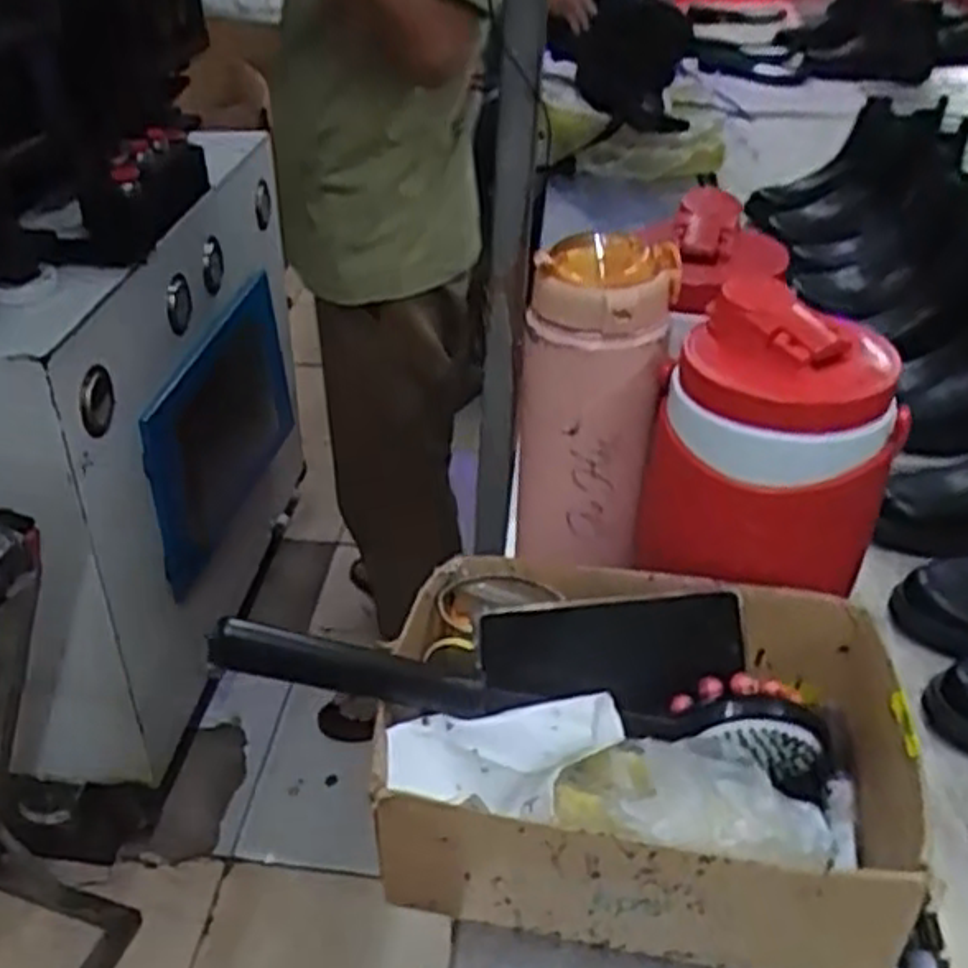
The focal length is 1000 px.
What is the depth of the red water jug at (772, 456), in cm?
64.6
